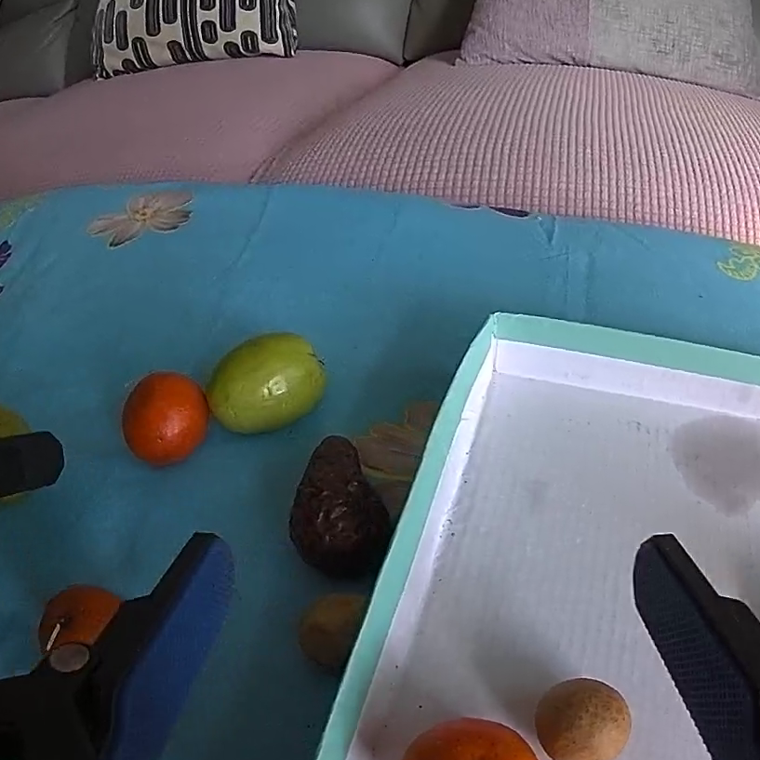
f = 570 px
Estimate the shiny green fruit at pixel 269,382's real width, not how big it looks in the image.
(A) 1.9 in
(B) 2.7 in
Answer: (A)
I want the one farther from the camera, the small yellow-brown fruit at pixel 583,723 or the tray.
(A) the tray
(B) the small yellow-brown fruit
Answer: (A)
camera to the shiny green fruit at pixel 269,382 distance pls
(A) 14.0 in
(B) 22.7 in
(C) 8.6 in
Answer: (C)
